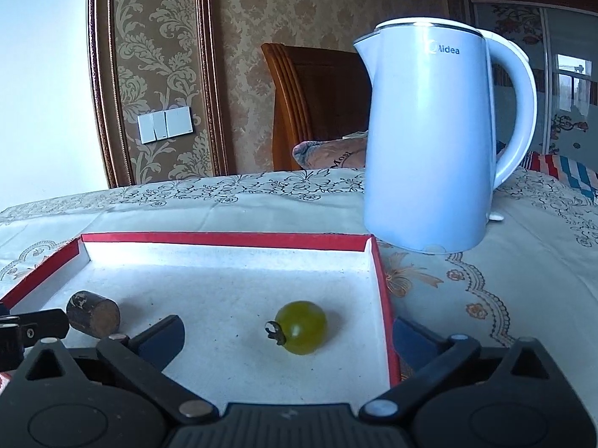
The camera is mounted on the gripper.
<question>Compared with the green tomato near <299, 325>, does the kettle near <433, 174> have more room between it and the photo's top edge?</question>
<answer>no</answer>
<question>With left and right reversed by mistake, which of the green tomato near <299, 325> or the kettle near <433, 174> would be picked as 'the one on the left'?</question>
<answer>the kettle</answer>
